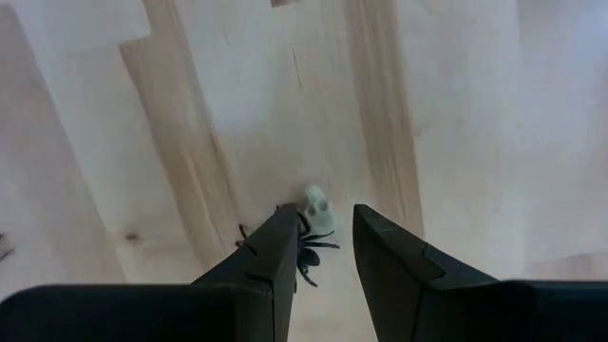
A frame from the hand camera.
### how much distance between gripper fingers and the dark spider seen at <309, 259>
0.032 m.

